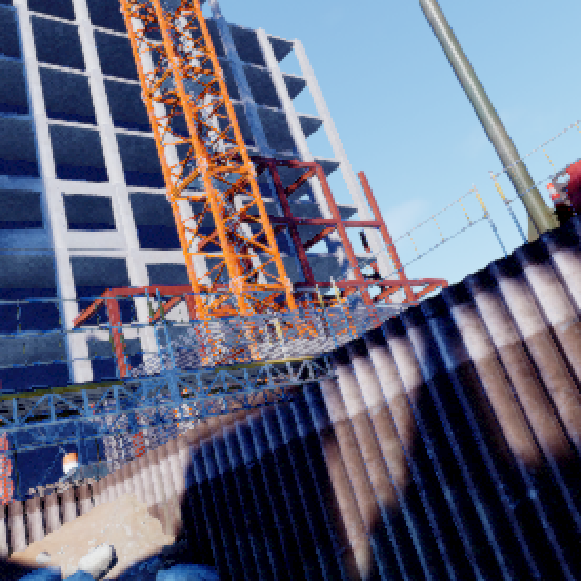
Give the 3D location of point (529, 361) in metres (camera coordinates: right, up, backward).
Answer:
(3.61, -0.96, -10.75)

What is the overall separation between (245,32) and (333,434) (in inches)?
1737

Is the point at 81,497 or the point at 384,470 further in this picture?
the point at 81,497

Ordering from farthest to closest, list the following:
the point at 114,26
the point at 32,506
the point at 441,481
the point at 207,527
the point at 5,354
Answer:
1. the point at 114,26
2. the point at 5,354
3. the point at 32,506
4. the point at 207,527
5. the point at 441,481

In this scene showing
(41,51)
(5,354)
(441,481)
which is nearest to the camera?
(441,481)

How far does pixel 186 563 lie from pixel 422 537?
722cm

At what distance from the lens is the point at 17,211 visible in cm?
3544

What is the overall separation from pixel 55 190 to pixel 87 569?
70.4 feet

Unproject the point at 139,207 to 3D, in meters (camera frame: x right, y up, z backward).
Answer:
(-8.94, 5.11, -39.22)

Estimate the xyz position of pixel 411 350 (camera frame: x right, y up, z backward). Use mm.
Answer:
(2111, -938, -12383)

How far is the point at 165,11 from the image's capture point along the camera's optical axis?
103ft

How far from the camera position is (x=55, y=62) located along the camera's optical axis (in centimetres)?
4215

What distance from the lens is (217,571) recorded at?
654 inches

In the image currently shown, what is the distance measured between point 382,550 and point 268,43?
45511 mm

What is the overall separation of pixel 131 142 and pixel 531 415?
110 feet

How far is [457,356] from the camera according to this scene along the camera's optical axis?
11.6 m

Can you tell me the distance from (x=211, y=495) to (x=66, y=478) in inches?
385

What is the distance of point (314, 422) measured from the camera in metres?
14.1

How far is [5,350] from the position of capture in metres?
31.0

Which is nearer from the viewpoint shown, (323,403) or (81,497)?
(323,403)

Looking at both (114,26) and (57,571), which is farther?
(114,26)

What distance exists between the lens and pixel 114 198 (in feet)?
118

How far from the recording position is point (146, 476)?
19.0 meters
